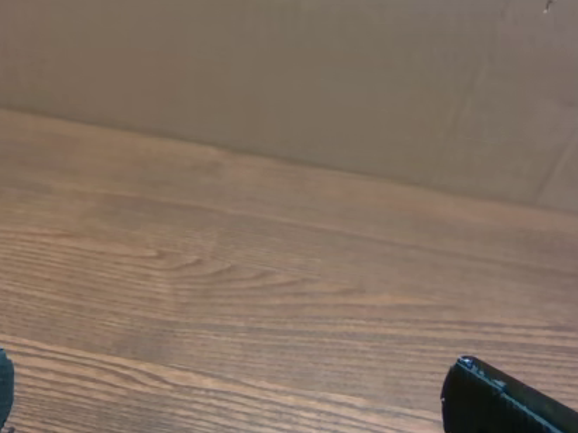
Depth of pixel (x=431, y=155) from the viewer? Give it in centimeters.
From where the picture was taken, pixel (x=431, y=155) is about 63.0 centimeters away.
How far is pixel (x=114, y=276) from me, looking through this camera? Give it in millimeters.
Looking through the camera, pixel (x=114, y=276) is about 354 millimeters away.
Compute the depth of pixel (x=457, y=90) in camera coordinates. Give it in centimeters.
Pixel (x=457, y=90) is at a depth of 58.4 centimeters.
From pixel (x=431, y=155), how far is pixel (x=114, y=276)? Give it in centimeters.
Between pixel (x=431, y=155) and pixel (x=114, y=276), the distance is 44.6 centimeters.
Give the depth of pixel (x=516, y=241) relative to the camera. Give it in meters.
Along the camera's viewing axis, pixel (x=516, y=241) is 0.567 meters out.
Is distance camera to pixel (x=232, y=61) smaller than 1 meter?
Yes
